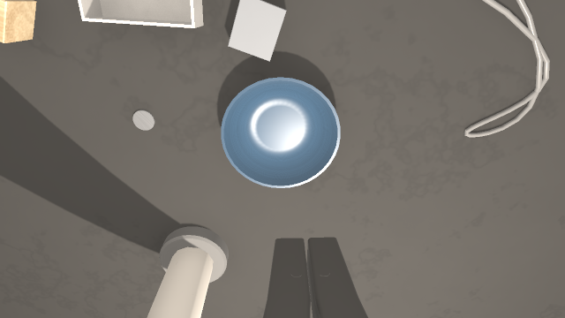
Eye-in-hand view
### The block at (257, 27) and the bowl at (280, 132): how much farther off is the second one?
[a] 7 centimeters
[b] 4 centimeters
[a]

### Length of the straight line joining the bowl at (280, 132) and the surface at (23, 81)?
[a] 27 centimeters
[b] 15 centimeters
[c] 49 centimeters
[a]

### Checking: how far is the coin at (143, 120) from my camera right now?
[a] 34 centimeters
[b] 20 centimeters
[a]

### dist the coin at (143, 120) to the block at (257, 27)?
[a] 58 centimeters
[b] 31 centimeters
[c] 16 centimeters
[c]

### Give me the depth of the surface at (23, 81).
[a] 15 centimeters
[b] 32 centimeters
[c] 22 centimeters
[b]

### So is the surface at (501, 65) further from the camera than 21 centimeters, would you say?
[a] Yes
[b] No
[a]

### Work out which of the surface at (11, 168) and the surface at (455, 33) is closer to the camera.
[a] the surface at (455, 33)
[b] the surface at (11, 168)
[a]

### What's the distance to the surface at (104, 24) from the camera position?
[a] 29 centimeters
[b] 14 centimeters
[a]

